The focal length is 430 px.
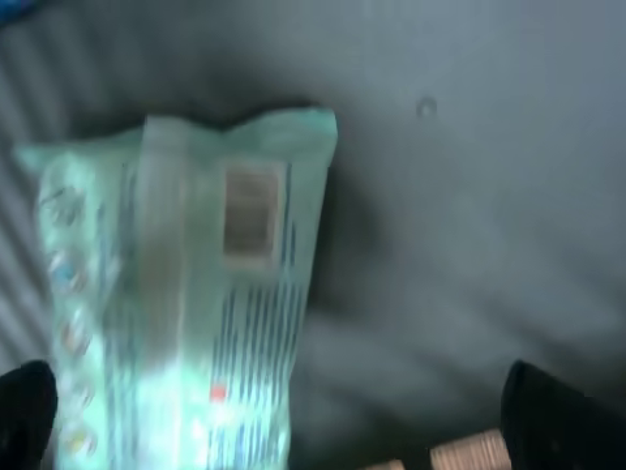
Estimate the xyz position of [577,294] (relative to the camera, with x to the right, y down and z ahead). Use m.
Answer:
(0.096, 0.022, 0.163)

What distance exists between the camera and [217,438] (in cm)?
12.6

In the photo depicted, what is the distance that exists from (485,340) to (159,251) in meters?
0.12

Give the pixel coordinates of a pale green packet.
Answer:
(180, 261)

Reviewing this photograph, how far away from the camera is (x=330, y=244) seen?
14.7cm

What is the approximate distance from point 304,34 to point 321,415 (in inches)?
5.37

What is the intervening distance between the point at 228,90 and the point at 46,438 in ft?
0.34

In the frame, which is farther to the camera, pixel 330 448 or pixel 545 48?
pixel 330 448

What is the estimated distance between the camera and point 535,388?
8.5 cm

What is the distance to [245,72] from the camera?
0.13m

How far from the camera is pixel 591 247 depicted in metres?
0.16

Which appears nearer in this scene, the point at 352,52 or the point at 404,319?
the point at 352,52

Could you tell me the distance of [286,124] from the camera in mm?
128

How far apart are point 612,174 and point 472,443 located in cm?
10.9

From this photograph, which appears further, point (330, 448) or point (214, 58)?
point (330, 448)

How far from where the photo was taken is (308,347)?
0.16 metres

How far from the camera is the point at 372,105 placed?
0.14 metres

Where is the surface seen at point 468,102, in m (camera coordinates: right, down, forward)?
(0.049, -0.042, 0.140)
